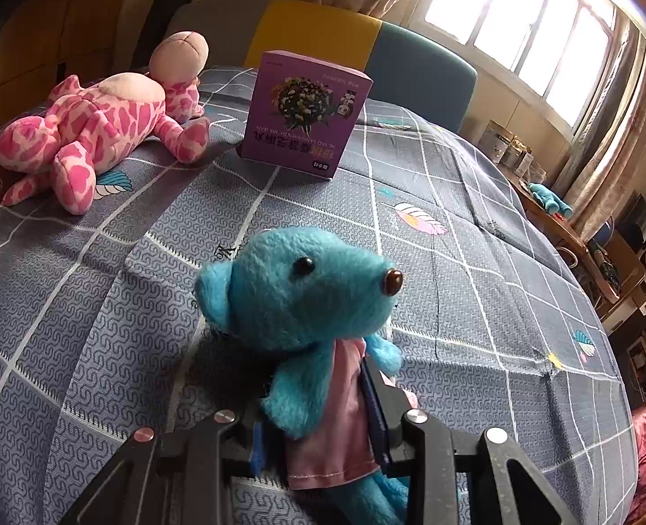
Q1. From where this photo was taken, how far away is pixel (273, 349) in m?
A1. 0.093

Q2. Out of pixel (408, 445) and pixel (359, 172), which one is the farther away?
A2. pixel (359, 172)

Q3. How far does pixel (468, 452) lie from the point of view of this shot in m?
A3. 0.058

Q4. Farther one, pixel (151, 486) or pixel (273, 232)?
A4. pixel (273, 232)

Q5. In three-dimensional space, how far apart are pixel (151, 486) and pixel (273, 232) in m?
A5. 0.097

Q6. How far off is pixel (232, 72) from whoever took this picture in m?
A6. 0.544

